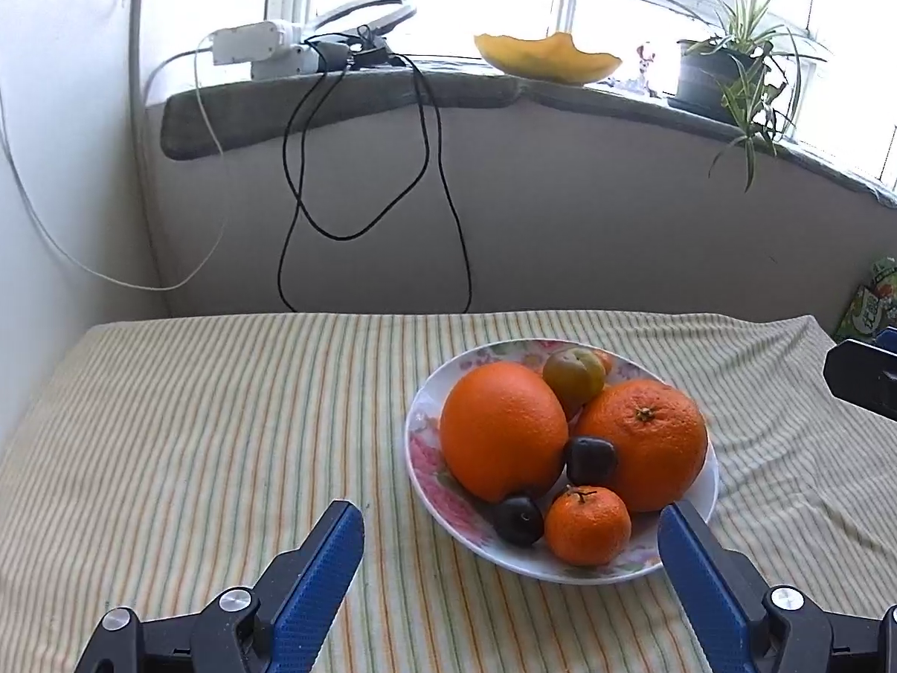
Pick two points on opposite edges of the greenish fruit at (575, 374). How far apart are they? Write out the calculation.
Real size ≈ 3.2 cm
Endpoints: (561, 350), (592, 400)
Size in pixels = √((592 − 561)² + (400 − 350)²) = 59 px
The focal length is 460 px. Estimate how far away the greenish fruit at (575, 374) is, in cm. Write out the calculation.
Distance from the camera = focal length × real size ÷ size in pixels = 460 × 3.2 ÷ 59 = 24.9 cm
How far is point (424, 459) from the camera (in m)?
0.226
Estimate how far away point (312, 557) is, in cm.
8.5
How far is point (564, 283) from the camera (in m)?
0.602
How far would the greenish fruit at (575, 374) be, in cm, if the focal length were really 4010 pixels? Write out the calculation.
Distance from the camera = focal length × real size ÷ size in pixels = 4010 × 3.2 ÷ 59 = 217.5 cm
